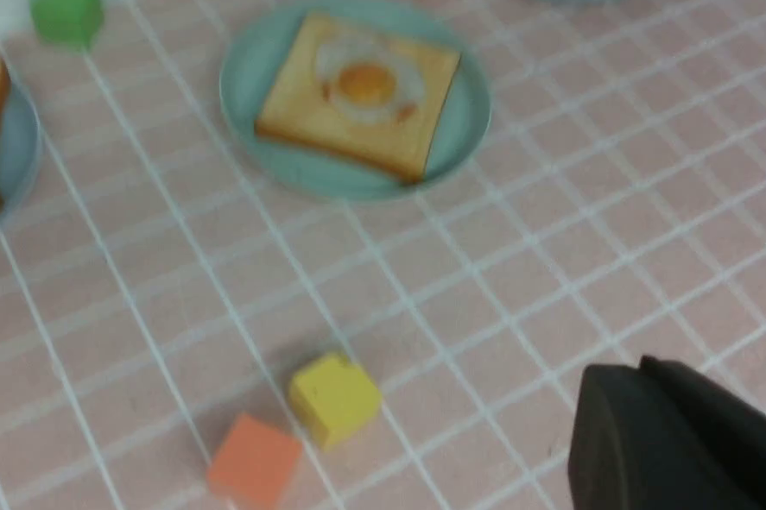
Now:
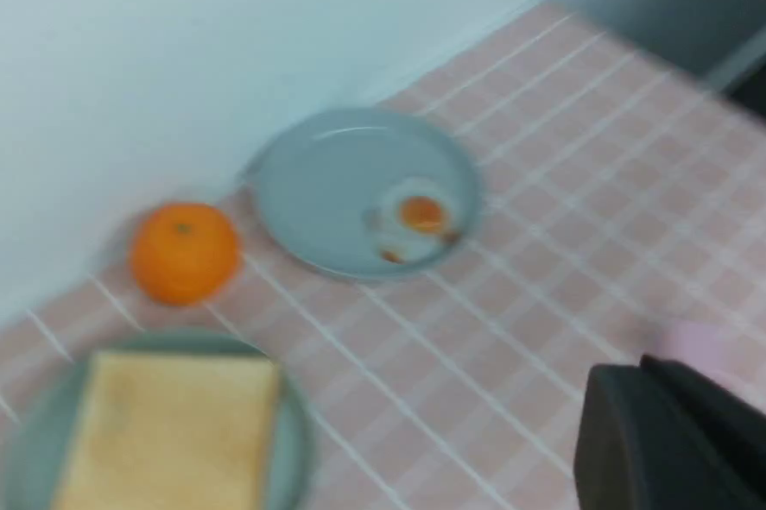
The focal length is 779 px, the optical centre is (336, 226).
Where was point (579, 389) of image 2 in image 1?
[730, 126]
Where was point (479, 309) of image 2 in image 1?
[649, 46]
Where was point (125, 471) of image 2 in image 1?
[328, 81]
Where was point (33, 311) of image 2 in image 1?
out of view
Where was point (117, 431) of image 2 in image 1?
[323, 51]
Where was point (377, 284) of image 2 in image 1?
[556, 7]
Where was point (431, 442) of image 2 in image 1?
[585, 135]
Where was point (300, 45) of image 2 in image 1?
out of view
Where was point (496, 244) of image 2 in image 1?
out of view
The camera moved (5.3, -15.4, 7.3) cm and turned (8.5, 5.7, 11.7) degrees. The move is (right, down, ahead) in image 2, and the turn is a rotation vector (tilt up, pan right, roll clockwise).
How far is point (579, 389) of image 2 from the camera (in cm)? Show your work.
Same point in image 1: (730, 126)
Lens distortion: small
Corrected for the turn = (730, 126) rotated by (-8.5, -5.7, -11.7) degrees = (618, 177)
Disparity in y = 177 - 389 = -212 px
Pixels from centre = 177 - 226 = -49 px
Depth = (focal length × move down - pixels from centre × move ahead) / disparity = (779 × (-15.4) - (-49) × 7.3) / (-212) = (-11996.6 - (-357.7)) / (-212) = -11638.9 / (-212) = 54.9 cm
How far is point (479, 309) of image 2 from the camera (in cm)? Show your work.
Same point in image 1: (649, 46)
Lens distortion: small
Corrected for the turn = (649, 46) rotated by (-8.5, -5.7, -11.7) degrees = (527, 119)
Disparity in y = 119 - 309 = -190 px
Pixels from centre = 119 - 226 = -107 px
Depth = (focal length × move down - pixels from centre × move ahead) / disparity = (779 × (-15.4) - (-107) × 7.3) / (-190) = (-11996.6 - (-781.1)) / (-190) = -11215.5 / (-190) = 59.0 cm
